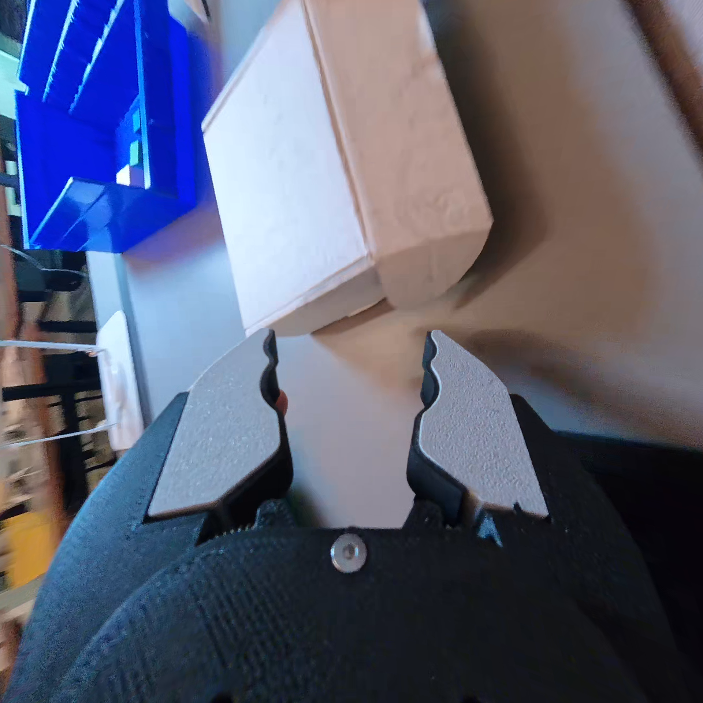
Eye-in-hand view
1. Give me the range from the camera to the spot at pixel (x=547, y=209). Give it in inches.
roughly 5.3 inches
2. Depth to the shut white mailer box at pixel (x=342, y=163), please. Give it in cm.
roughly 13.5 centimeters
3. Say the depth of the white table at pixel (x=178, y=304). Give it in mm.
roughly 363 millimeters
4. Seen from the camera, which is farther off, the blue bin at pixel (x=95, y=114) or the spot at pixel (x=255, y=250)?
the blue bin at pixel (x=95, y=114)
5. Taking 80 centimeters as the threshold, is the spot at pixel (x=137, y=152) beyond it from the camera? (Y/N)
N
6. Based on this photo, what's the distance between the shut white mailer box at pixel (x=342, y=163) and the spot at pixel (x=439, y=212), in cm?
roughly 5.0 centimeters
